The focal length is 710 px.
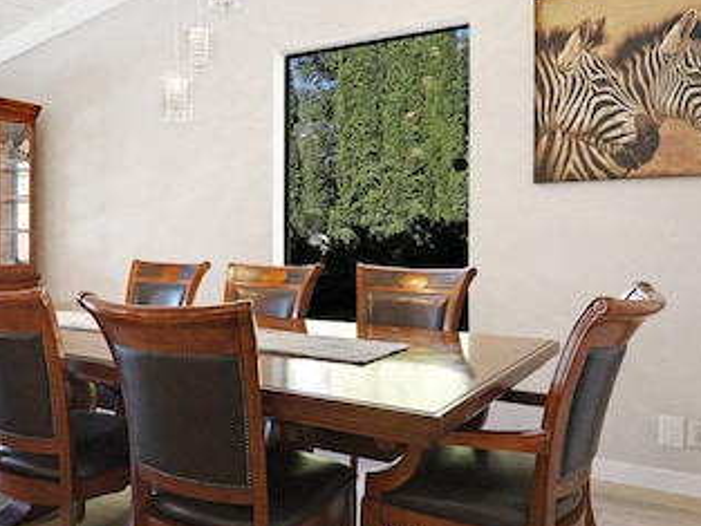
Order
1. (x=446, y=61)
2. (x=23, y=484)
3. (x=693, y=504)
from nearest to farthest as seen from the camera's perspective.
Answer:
(x=23, y=484)
(x=693, y=504)
(x=446, y=61)

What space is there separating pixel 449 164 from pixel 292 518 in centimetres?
253

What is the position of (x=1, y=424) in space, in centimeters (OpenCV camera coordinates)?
(-103, 48, 197)

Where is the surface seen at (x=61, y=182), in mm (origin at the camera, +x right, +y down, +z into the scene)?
(-2113, -588, 4911)

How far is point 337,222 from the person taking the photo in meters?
4.17

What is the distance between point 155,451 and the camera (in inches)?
66.8

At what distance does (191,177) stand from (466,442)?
3.08 meters

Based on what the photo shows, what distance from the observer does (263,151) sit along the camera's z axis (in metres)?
4.10

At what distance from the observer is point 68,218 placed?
4.88 metres

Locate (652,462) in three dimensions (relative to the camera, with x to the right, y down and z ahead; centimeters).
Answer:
(127, 85, 329)

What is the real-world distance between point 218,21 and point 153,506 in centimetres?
326

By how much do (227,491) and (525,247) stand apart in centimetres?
223

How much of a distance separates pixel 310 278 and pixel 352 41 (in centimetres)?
150

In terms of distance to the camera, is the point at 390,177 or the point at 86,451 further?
the point at 390,177

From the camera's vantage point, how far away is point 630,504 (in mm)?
3095

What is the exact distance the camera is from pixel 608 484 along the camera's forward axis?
3.33 meters

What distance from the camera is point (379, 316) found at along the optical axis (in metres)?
3.00

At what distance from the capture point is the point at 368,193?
13.5 ft

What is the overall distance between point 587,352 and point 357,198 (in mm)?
2560

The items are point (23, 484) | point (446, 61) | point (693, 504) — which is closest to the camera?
point (23, 484)

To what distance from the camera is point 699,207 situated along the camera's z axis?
316cm

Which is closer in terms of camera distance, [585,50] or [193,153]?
[585,50]
